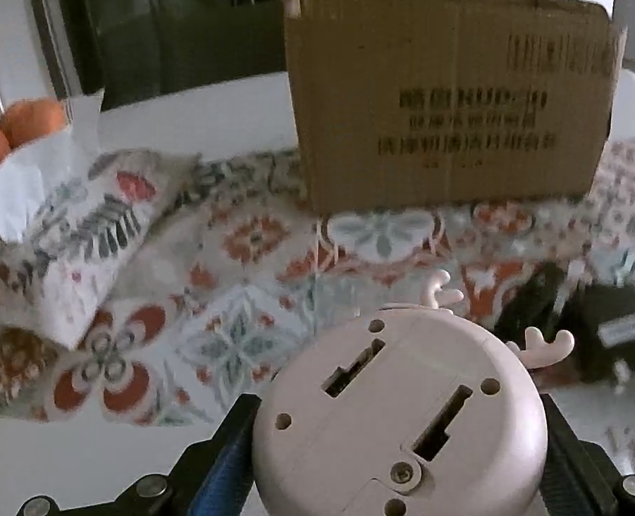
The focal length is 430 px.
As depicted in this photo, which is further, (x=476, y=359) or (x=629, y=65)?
(x=629, y=65)

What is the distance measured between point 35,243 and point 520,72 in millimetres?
341

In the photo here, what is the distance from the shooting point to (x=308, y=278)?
0.281 meters

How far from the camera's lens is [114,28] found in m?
1.404

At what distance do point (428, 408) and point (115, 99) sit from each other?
1.895 m

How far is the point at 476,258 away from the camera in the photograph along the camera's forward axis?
271 millimetres

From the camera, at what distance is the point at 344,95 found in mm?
251

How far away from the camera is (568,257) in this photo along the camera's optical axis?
0.259 meters

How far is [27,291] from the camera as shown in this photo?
0.801 feet

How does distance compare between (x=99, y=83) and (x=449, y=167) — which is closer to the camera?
(x=449, y=167)

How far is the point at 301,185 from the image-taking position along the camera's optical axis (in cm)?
36.8

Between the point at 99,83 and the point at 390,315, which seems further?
the point at 99,83

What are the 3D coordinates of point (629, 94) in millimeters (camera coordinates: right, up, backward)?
(453, 260, -494)

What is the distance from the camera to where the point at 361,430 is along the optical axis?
86 mm

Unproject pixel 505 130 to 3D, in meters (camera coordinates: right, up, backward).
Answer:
(0.125, 0.090, -0.268)

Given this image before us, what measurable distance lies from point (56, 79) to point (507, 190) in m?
1.767

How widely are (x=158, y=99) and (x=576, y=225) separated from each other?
653 millimetres

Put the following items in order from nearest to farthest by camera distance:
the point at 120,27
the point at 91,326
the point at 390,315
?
1. the point at 390,315
2. the point at 91,326
3. the point at 120,27

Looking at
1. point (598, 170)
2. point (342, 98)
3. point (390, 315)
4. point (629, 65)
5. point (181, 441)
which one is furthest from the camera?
point (629, 65)

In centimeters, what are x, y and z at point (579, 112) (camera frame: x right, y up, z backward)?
(18.1, 10.9, -25.5)

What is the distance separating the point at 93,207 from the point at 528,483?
1.038 feet

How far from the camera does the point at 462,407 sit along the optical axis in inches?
3.25

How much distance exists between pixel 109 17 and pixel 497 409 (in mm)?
1840
